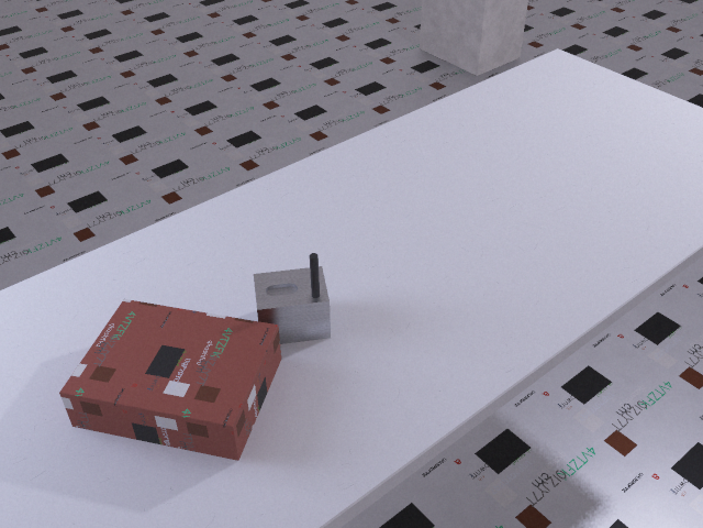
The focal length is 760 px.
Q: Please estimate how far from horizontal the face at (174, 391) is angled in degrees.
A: about 0°
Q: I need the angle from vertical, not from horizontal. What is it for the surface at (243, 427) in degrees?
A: about 0°
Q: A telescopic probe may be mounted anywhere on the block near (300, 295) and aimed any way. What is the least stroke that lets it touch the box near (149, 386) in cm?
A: about 1.6 centimeters
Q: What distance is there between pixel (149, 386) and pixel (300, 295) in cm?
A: about 23.0 centimeters
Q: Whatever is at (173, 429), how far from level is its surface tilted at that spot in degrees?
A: about 90°
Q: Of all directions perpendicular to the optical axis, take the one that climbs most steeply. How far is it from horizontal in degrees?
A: about 50°
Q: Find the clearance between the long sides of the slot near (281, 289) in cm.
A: about 2.2 centimeters
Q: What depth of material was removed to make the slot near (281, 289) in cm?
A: about 0.6 centimeters
